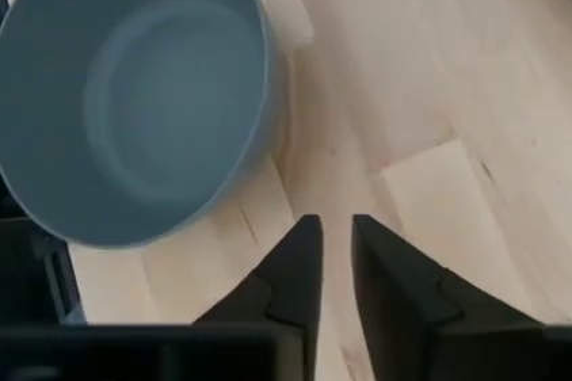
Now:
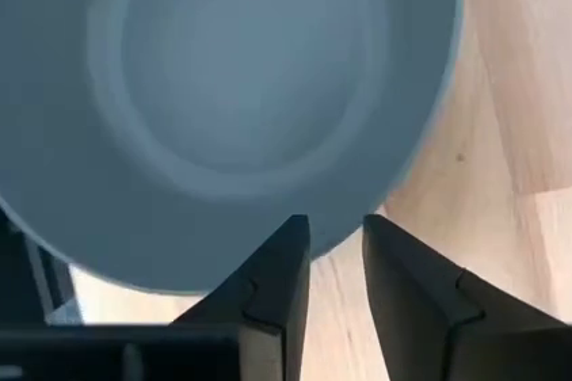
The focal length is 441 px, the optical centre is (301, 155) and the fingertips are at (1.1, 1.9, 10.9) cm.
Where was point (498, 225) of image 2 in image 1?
[362, 196]
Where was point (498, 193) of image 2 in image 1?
[359, 173]
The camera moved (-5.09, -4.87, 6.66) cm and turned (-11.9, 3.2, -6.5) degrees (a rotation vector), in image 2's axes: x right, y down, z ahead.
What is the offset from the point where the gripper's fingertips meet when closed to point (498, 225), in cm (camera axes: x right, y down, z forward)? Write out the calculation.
Same point in image 1: (362, 196)
Lens distortion: small
With the camera's turn undone = (362, 196) rotated by (11.9, -3.2, 6.5) degrees = (337, 110)
Shift in x = 337 - 498 = -161 px
Pixels from centre = 337 - 301 = 36 px
Depth = (focal length × move right - pixels from centre × move ahead) / shift = (441 × (-5.09) - 36 × 6.66) / (-161) = (-2244.69 - 239.76) / (-161) = -2484.45 / (-161) = 15.4 cm
Right of the camera = (x - centre x) × depth / focal length = (498 - 301) × 15.4 / 441 = 6.9 cm
Down from the camera = (y - centre y) × depth / focal length = (225 - 155) × 15.4 / 441 = 2.4 cm
From the fingertips = (right, down, depth) - fingertips = (6.9, 2.4, 15.4) - (1.1, 1.9, 10.9) = (5.8, 0.5, 4.5) cm
Between the fingers? no
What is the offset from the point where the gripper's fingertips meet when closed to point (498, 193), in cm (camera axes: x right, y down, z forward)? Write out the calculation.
Same point in image 1: (359, 173)
Lens distortion: small
With the camera's turn undone = (359, 173) rotated by (11.9, -3.2, 6.5) degrees = (337, 86)
Shift in x = 337 - 498 = -161 px
Pixels from centre = 337 - 301 = 36 px
Depth = (focal length × move right - pixels from centre × move ahead) / shift = (441 × (-5.09) - 36 × 6.66) / (-161) = (-2244.69 - 239.76) / (-161) = -2484.45 / (-161) = 15.4 cm
Right of the camera = (x - centre x) × depth / focal length = (498 - 301) × 15.4 / 441 = 6.9 cm
Down from the camera = (y - centre y) × depth / focal length = (193 - 155) × 15.4 / 441 = 1.3 cm
From the fingertips = (right, down, depth) - fingertips = (6.9, 1.3, 15.4) - (1.1, 1.9, 10.9) = (5.8, -0.6, 4.5) cm
Between the fingers? no
